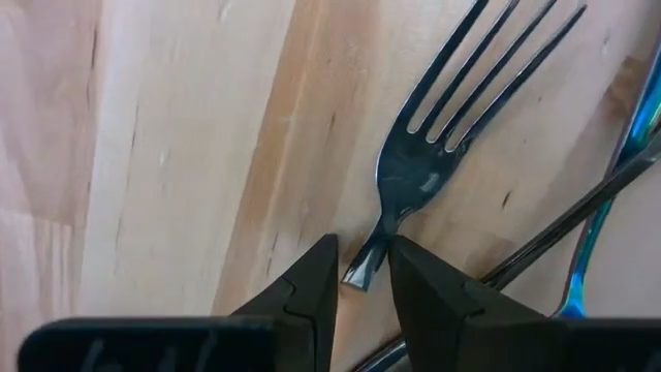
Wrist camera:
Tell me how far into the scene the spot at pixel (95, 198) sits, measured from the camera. 10.1 cm
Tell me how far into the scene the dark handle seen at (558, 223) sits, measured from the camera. 10.6 cm
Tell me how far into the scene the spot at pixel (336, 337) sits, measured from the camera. 12.2 cm
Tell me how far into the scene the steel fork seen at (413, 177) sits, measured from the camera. 10.0 cm
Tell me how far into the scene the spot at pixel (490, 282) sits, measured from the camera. 11.2 cm
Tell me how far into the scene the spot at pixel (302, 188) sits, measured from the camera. 10.1 cm
